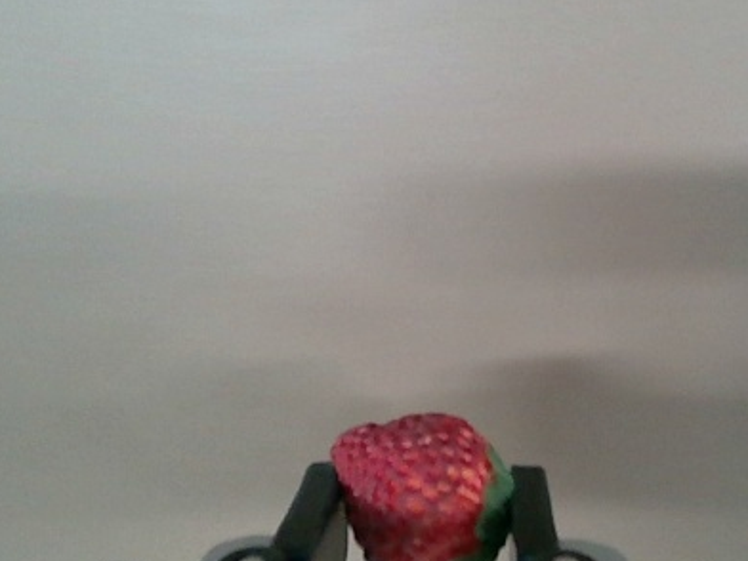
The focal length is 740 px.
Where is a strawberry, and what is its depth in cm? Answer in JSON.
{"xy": [426, 485], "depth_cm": 13.9}
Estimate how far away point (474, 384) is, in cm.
23.2
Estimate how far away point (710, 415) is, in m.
0.227
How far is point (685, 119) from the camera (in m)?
0.211
